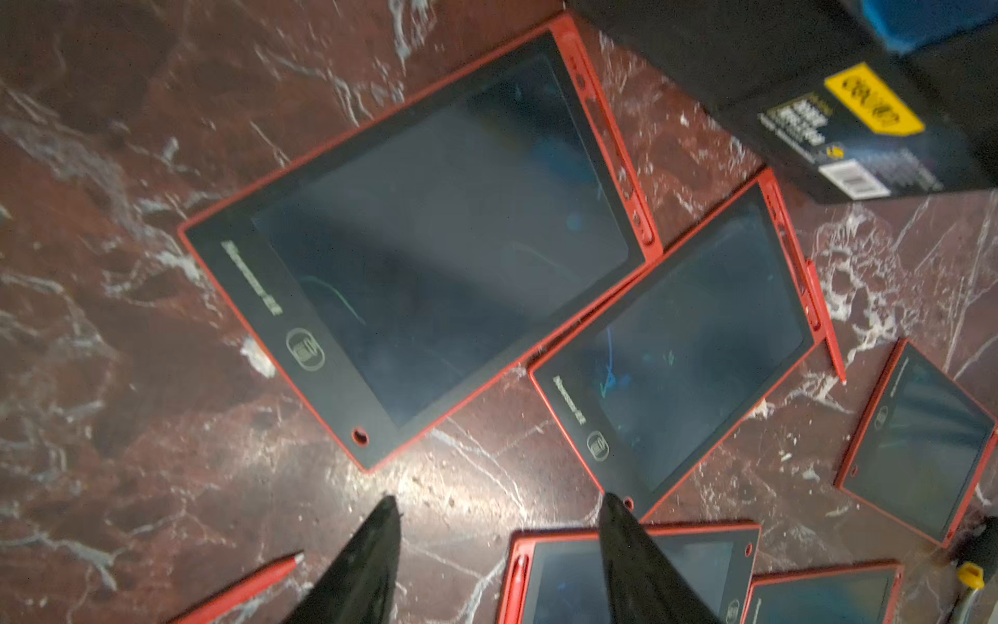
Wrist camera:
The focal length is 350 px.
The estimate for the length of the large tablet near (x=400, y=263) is 23 cm.
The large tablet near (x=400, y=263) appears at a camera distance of 18 cm.
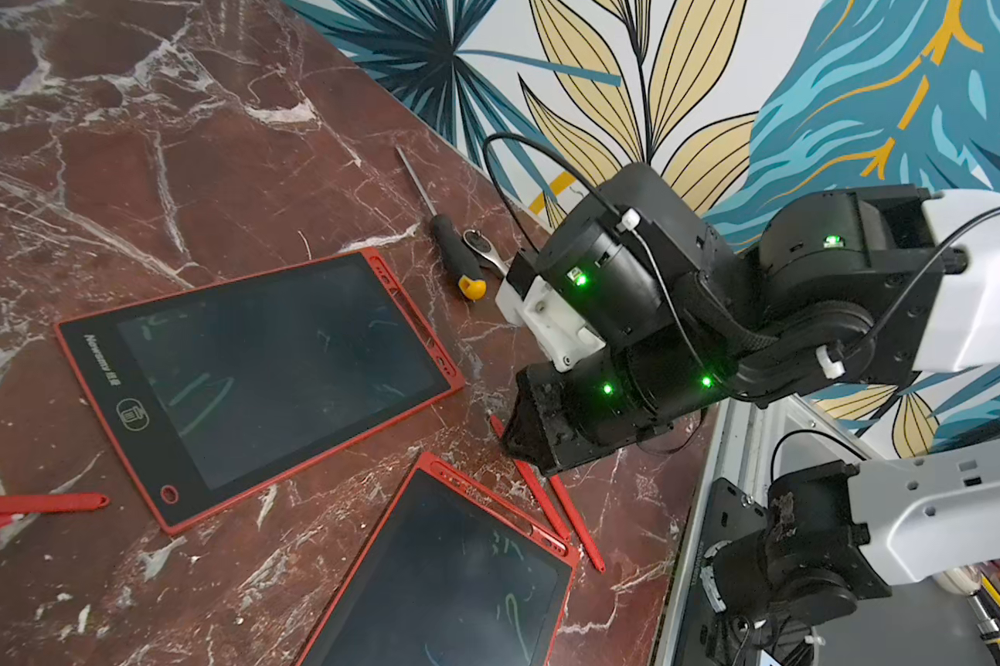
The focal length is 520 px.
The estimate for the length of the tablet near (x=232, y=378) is 22 cm.
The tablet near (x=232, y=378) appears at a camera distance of 35 cm.
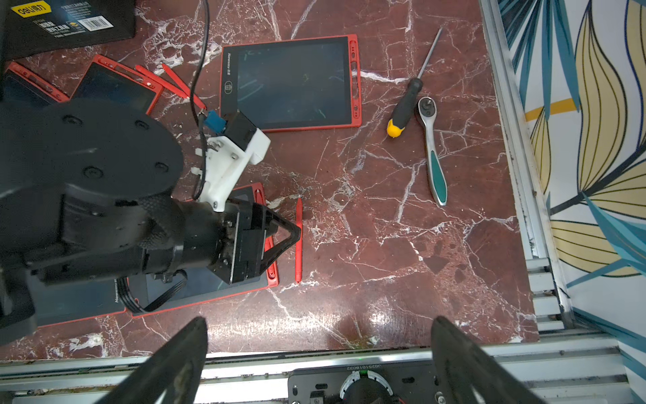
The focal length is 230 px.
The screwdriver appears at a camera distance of 32 cm.
